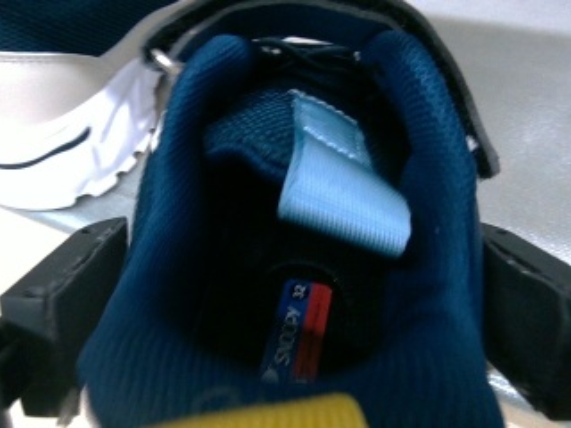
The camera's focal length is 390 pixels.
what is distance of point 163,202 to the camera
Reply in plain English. It's 7.6 cm away.
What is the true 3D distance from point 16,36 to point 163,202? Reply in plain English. Roughly 9.9 cm in a straight line.
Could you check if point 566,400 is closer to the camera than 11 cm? yes
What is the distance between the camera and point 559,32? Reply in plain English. Around 22.1 cm.
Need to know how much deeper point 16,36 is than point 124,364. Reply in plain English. 6.6 cm, approximately.
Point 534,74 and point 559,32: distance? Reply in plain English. 3.6 cm
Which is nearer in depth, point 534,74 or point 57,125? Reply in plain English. Point 57,125 is closest.
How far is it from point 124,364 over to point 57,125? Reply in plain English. About 12.7 cm.
